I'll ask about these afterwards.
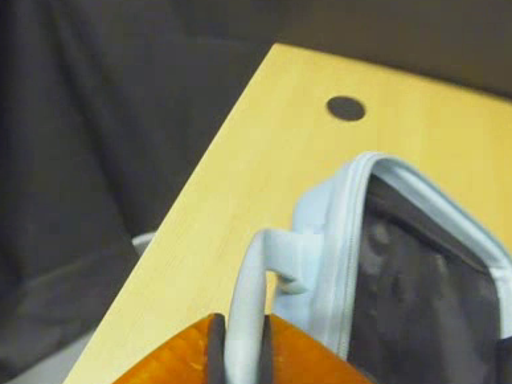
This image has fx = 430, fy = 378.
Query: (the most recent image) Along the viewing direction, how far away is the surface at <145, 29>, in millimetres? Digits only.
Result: 584
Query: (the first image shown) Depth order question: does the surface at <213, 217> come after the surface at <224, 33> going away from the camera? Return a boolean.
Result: False
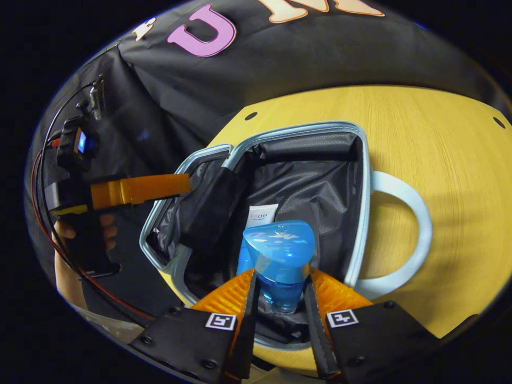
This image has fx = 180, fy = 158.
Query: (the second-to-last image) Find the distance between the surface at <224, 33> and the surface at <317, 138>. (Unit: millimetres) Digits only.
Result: 249
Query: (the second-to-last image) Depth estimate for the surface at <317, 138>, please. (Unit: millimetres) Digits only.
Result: 479
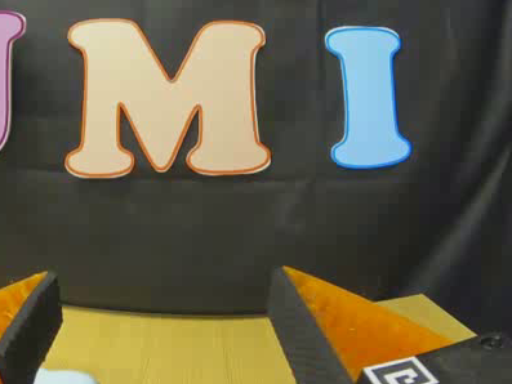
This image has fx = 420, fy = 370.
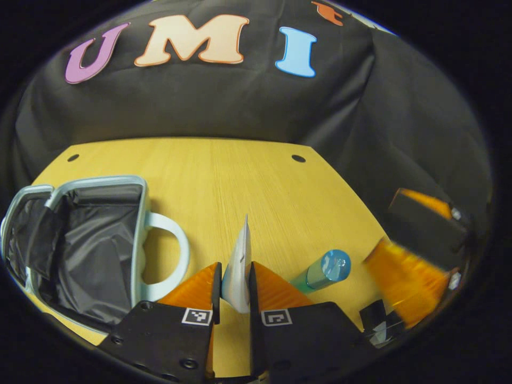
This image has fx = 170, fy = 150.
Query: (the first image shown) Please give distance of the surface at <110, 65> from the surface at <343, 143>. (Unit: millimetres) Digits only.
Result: 396
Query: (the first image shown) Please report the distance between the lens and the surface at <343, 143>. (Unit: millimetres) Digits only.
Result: 477
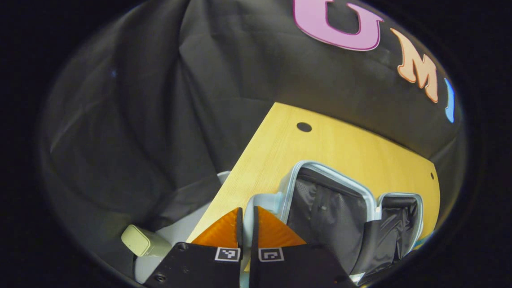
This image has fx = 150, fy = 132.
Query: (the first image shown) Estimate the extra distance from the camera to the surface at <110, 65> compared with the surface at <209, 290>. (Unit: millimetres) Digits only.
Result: 278
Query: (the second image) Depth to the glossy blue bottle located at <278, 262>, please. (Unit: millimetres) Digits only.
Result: 85
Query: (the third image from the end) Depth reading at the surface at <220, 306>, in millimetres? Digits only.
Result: 778
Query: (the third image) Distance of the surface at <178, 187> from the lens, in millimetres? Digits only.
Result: 694
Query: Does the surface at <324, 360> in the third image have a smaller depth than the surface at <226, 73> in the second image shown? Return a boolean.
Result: True
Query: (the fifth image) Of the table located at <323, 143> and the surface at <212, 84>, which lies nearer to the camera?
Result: table located at <323, 143>
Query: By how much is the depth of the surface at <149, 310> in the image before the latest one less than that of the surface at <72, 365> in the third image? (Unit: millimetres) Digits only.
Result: 517
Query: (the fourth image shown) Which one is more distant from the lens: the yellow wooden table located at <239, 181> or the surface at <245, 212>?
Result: yellow wooden table located at <239, 181>
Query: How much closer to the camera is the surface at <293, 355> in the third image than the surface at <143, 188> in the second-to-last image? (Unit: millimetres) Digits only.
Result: 105
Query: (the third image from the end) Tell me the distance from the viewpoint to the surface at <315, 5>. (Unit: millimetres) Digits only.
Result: 663
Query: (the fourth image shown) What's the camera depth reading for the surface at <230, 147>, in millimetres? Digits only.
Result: 553
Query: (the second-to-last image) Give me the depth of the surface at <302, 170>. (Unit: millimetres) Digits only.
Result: 543
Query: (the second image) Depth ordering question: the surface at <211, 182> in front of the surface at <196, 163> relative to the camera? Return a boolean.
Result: True
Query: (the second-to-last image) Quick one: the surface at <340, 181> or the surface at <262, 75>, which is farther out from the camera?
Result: surface at <340, 181>
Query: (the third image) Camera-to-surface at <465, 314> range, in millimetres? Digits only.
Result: 843
